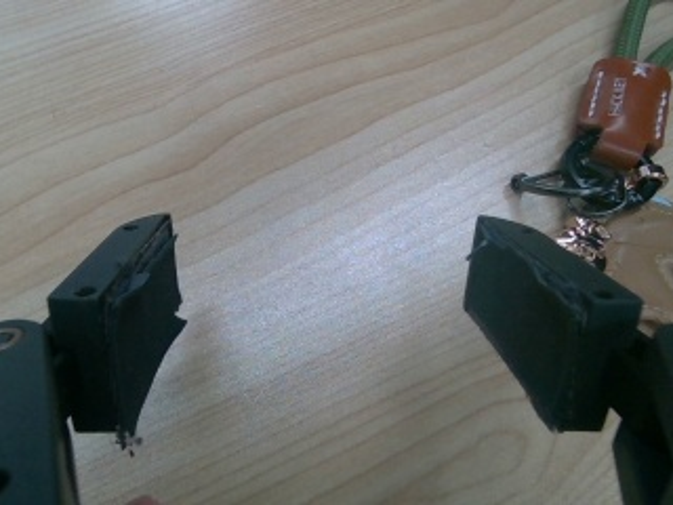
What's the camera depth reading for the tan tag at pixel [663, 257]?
5.6in
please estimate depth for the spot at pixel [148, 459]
4.3in
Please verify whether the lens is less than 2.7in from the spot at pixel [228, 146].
no
